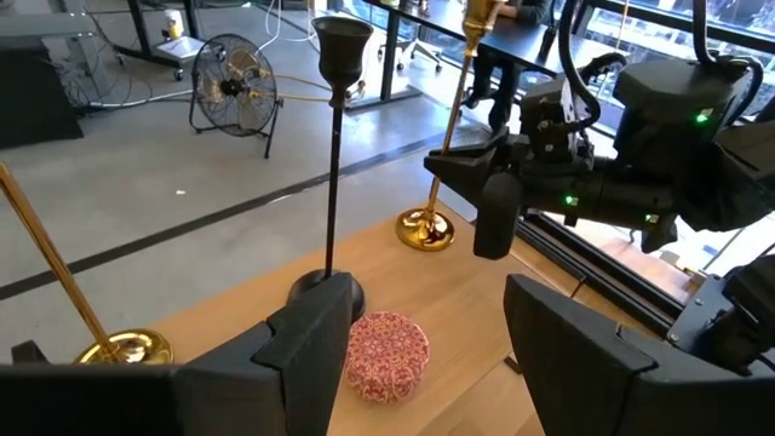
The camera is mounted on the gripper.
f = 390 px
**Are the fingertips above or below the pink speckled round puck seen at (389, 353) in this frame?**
above

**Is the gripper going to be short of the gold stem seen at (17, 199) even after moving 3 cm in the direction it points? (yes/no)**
yes

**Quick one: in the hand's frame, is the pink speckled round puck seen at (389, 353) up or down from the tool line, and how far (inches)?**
4.9 down

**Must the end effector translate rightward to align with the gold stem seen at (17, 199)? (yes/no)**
no

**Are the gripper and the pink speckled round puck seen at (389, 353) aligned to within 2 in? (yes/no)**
no

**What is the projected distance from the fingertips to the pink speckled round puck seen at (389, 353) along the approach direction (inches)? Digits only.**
5.1

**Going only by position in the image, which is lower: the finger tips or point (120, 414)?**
point (120, 414)

